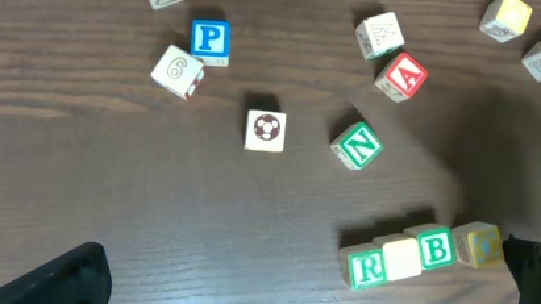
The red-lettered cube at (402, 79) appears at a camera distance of 14.4 inches.
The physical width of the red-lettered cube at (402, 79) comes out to 1.5 inches.
